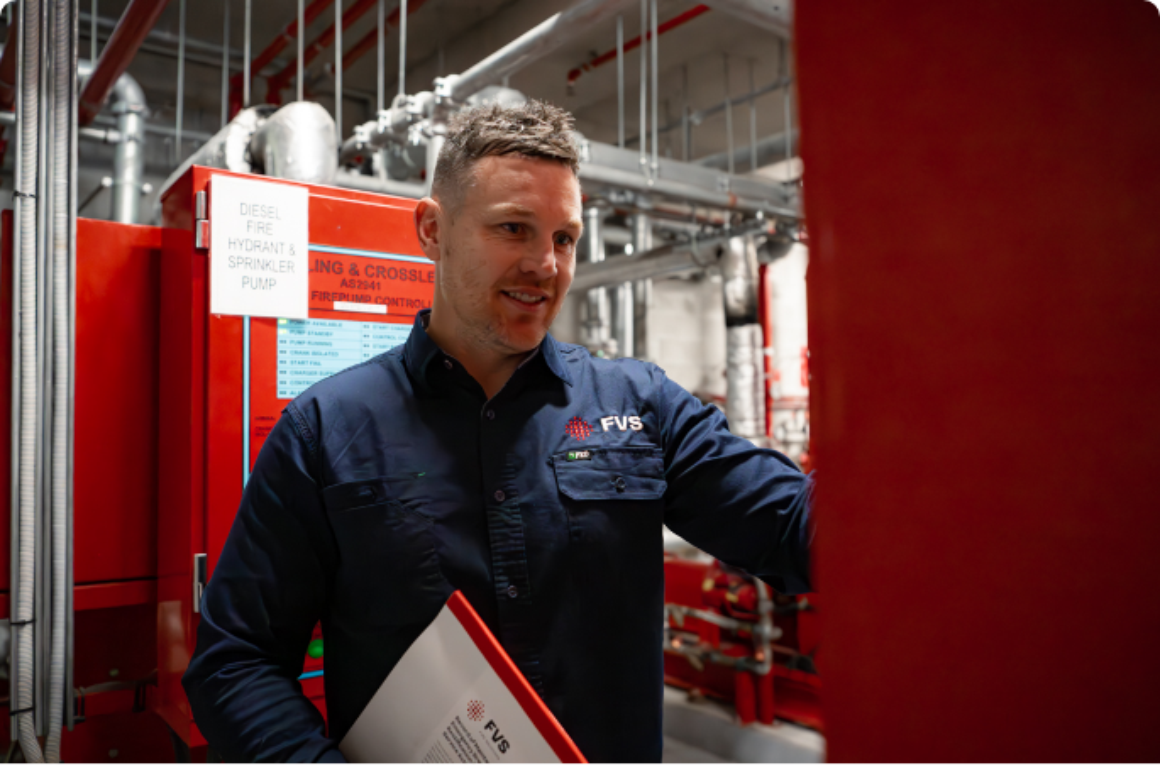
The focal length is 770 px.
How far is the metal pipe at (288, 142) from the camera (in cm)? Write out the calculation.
Endpoints: (250, 142), (337, 142)
True size: about 21.0 cm
Size in the image = 337 - 250 = 87 px
Depth = focal length * true size / size in the image = 770 * 21.0 / 87 = 185.9 cm
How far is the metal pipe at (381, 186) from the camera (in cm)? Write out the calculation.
Endpoints: (335, 177), (427, 192)
True size: about 33.0 cm
Size in the image = sqrt((427 - 335)^2 + (192 - 177)^2) = 93 px
Depth = focal length * true size / size in the image = 770 * 33.0 / 93 = 273.2 cm
